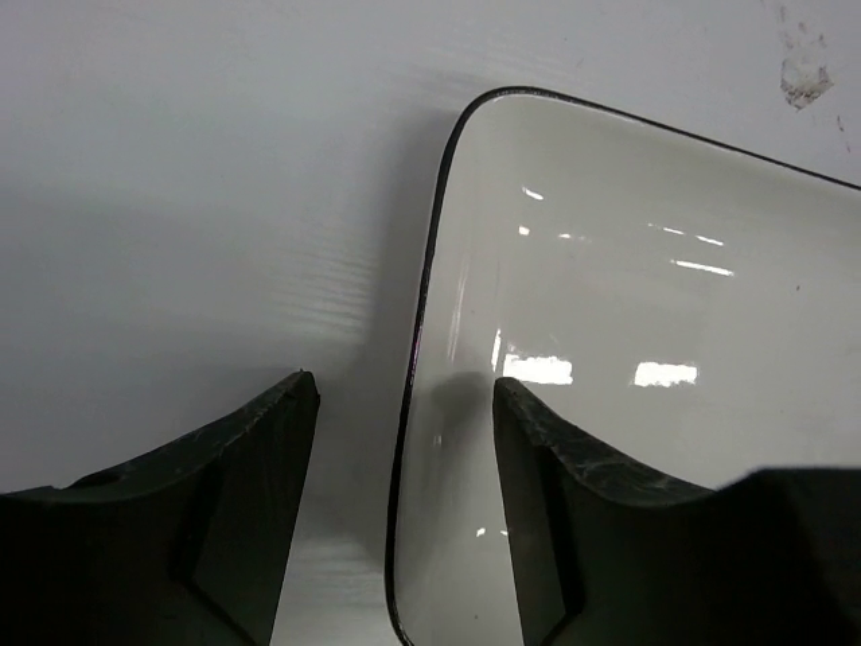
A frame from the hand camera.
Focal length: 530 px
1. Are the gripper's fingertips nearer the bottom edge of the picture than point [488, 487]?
No.
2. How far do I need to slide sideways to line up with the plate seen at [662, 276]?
Right 3.6 in.
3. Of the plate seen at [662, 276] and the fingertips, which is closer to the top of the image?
The plate seen at [662, 276].
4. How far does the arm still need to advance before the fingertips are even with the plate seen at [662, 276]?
2.1 in.
